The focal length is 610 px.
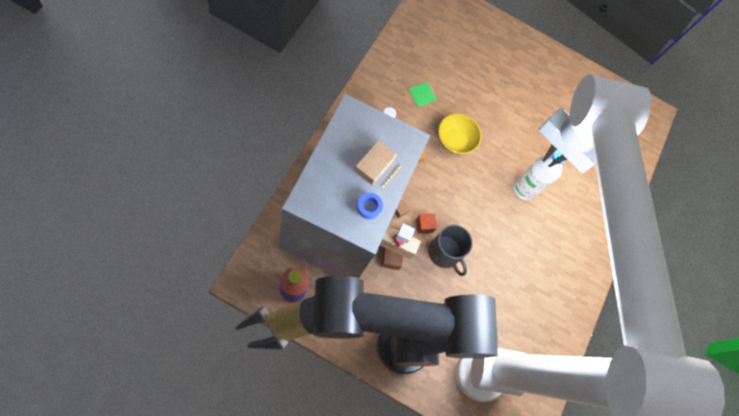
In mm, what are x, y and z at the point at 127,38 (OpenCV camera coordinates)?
(-1027, -719, 2568)

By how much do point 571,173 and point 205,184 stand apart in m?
1.419

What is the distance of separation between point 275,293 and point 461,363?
1.535 feet

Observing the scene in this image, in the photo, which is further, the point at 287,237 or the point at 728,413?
the point at 728,413

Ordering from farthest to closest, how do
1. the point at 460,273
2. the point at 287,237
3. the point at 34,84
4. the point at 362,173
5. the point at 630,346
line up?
the point at 34,84 → the point at 460,273 → the point at 287,237 → the point at 362,173 → the point at 630,346

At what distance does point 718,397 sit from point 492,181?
953 millimetres

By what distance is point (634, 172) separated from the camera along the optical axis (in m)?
0.932

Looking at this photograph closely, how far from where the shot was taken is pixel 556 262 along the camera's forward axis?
1.580 m

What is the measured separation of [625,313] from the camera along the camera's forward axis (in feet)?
2.687

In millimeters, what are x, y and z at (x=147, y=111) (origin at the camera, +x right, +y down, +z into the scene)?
(-909, -396, 2475)

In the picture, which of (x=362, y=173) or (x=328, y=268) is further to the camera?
(x=328, y=268)

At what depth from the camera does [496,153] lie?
5.436 feet

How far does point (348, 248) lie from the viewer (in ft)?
4.078

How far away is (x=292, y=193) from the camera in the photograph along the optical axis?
121.3 cm

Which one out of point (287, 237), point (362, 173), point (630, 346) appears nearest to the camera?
point (630, 346)

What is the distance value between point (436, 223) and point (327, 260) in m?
0.332

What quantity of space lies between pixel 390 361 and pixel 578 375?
1.826ft

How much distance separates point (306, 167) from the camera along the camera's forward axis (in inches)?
48.66

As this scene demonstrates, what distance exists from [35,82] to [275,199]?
152.7cm

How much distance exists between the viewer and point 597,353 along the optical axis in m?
2.450

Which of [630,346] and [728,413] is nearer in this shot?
[630,346]

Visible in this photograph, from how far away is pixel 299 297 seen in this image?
138.6 cm

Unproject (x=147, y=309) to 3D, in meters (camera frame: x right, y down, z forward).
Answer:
(-0.815, 0.370, 2.220)
